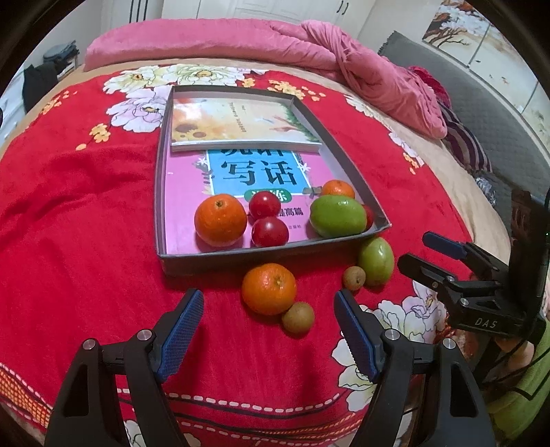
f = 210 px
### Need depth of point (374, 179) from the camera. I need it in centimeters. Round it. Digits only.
29

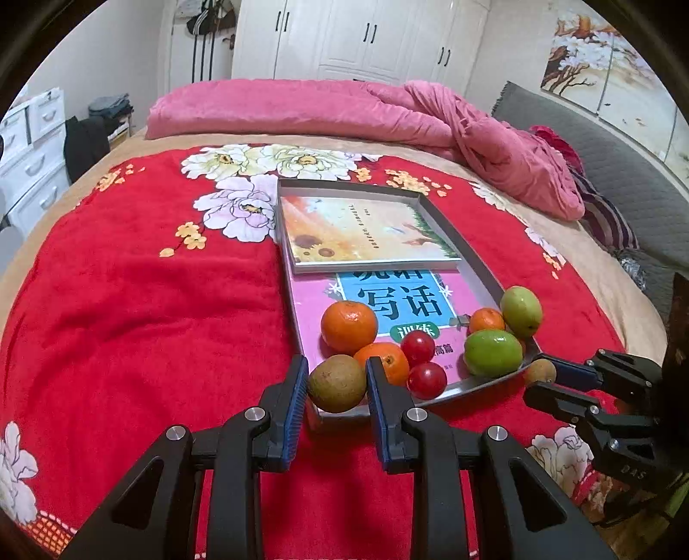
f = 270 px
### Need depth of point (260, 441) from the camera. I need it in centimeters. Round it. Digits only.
7

